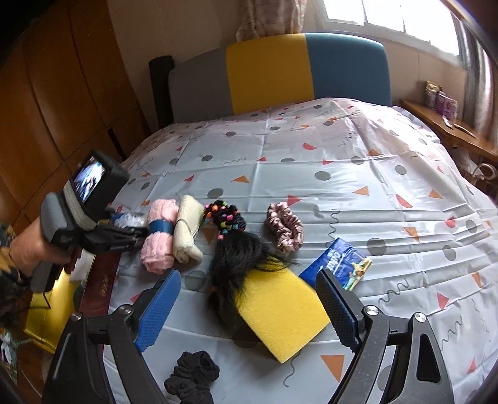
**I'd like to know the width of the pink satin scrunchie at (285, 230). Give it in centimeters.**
3.8 cm

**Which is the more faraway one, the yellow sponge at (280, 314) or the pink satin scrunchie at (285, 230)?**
the pink satin scrunchie

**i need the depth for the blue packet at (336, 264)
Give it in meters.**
0.182 m

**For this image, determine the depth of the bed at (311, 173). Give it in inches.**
13.3 in

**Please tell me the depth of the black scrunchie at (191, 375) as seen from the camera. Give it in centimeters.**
12.7 cm

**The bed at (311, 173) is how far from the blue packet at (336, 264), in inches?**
8.0 in

